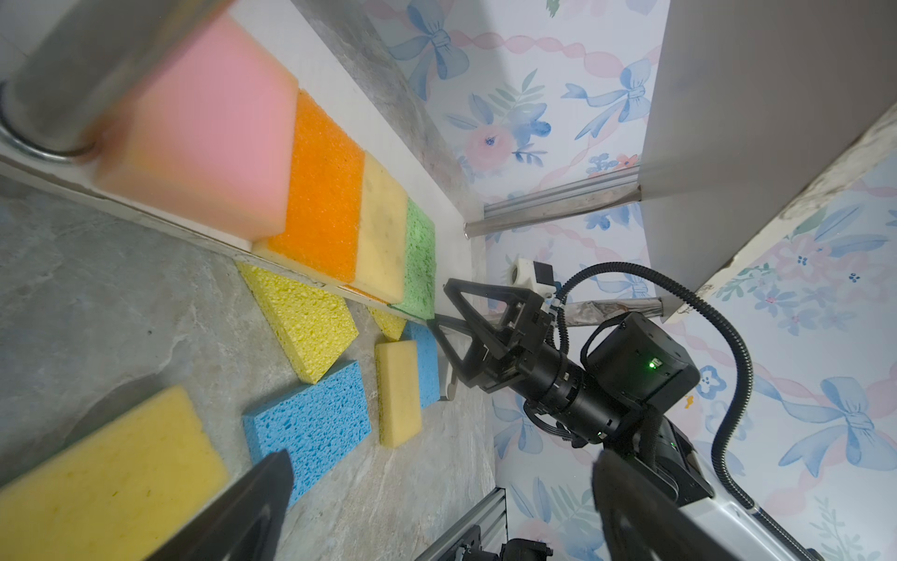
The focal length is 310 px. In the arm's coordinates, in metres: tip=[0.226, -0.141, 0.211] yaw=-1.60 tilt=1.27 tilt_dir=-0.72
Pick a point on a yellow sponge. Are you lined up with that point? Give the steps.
Yellow sponge: at (309, 318)
Where the gripper would land, going straight down: (143, 441)
Offset right in the image ≈ 0.101 m
Offset up in the image ≈ 0.088 m
Image right, in the arm's axes = (cos(yaw), sin(yaw)) = (cos(-1.60), sin(-1.60)) = (-0.029, -1.000)
Image up, in the arm's axes = (-sin(yaw), cos(yaw)) = (1.000, -0.029)
Move = offset right × image right + offset up × image up = 0.101 × (-0.029, -1.000) + 0.088 × (1.000, -0.029) = (0.085, -0.104) m
New position = tip + move = (0.226, -0.141) + (0.085, -0.104) = (0.311, -0.245) m
Distance to move = √(0.085² + (-0.104)²) = 0.134 m
Lined up (within 0.02 m)? 0.134 ≥ 0.02, so no
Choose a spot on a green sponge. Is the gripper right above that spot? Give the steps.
Green sponge: at (416, 305)
Where the gripper would land, going straight down: (143, 441)
Offset right in the image ≈ 0.173 m
Offset up in the image ≈ 0.110 m
Image right, in the arm's axes = (cos(yaw), sin(yaw)) = (cos(-1.60), sin(-1.60)) = (-0.029, -1.000)
Image up, in the arm's axes = (-sin(yaw), cos(yaw)) = (1.000, -0.029)
Move = offset right × image right + offset up × image up = 0.173 × (-0.029, -1.000) + 0.110 × (1.000, -0.029) = (0.105, -0.176) m
New position = tip + move = (0.226, -0.141) + (0.105, -0.176) = (0.331, -0.317) m
Distance to move = √(0.105² + (-0.176)²) = 0.205 m
Lined up (within 0.02 m)? 0.205 ≥ 0.02, so no
